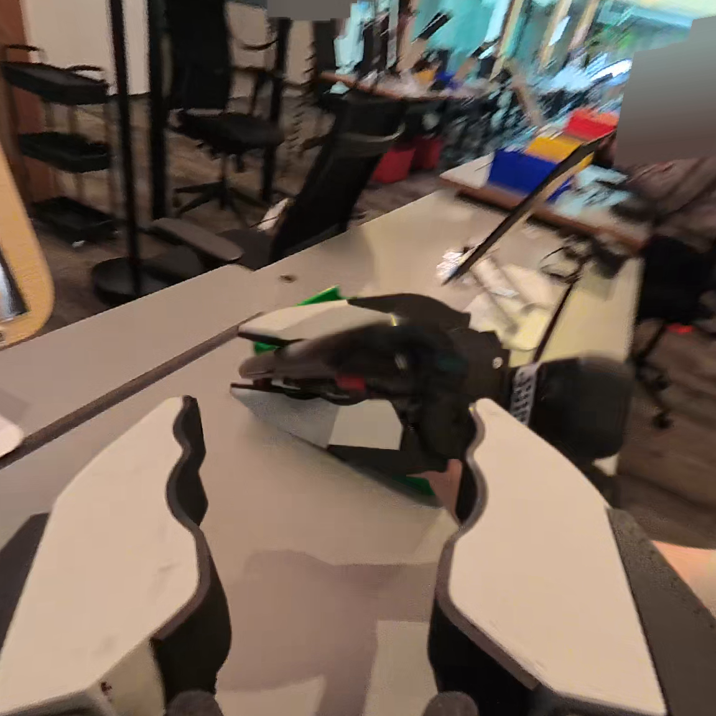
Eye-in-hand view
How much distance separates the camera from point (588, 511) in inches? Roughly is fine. The camera is separated from point (588, 511) by 3 inches.
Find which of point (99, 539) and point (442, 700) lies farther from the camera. Between point (99, 539) and point (442, 700), the object deeper in the scene is point (99, 539).
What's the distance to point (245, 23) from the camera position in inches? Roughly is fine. Relative to the camera, point (245, 23) sits at a depth of 149 inches.
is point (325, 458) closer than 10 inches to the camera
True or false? False.
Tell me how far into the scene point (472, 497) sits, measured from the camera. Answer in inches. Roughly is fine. The distance between the lens and point (472, 497) is 4 inches.
